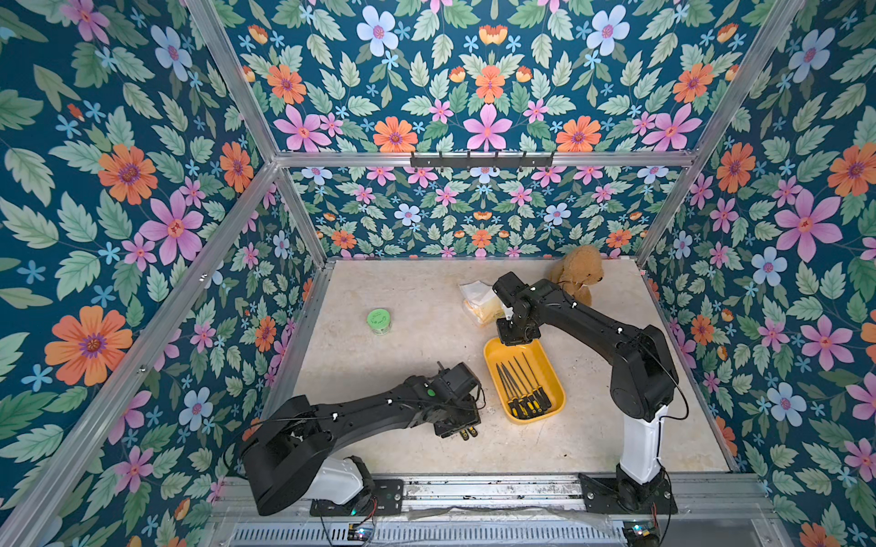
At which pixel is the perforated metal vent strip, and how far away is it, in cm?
(548, 530), 71.6 cm
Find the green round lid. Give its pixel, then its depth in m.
(379, 320), 1.005 m
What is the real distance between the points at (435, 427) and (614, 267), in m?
0.867
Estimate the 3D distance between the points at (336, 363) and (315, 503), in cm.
35.3
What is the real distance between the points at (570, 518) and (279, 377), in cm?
85.6
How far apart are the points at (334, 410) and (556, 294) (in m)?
0.441
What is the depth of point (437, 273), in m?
1.191
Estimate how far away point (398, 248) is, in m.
1.229
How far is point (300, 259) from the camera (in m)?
1.153
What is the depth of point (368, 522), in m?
0.726
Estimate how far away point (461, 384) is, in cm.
66.3
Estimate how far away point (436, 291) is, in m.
1.142
